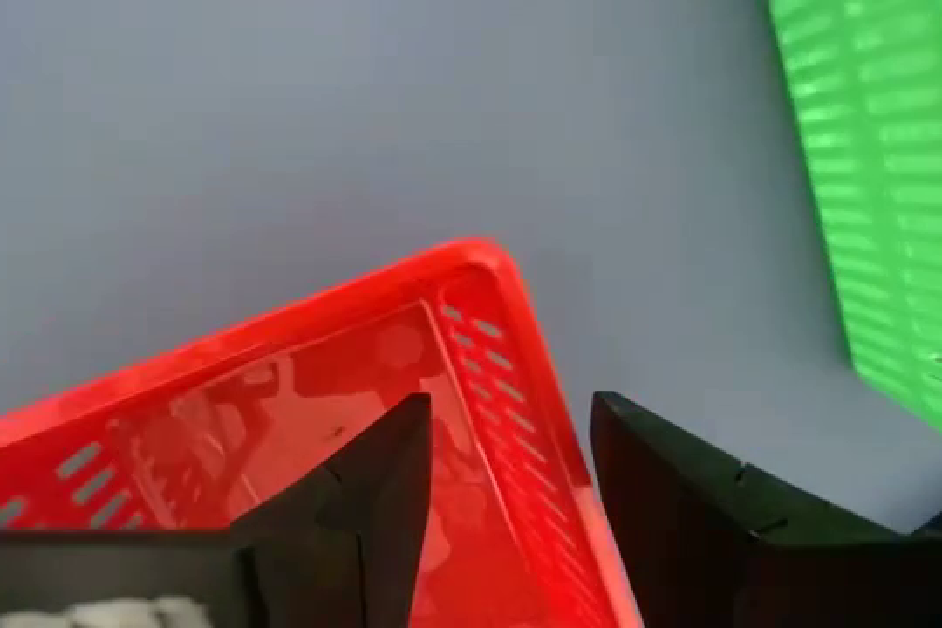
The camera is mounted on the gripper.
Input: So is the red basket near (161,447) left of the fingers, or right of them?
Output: Left.
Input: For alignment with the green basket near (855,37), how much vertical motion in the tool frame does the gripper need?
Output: Up: 0.073 m.
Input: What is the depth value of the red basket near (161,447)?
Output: About 0.150 m.
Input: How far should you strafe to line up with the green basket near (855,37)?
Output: Right: 0.089 m.
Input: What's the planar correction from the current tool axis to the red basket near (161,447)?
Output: Left: 0.089 m / down: 0.028 m.
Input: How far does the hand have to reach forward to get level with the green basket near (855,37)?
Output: About 0.060 m.
